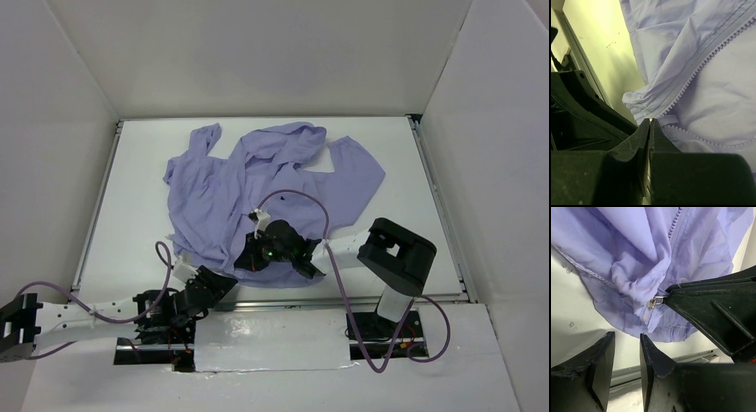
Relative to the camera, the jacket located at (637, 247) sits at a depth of 11.7 centimeters.
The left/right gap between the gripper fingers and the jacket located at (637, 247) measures 0.9 centimeters right.
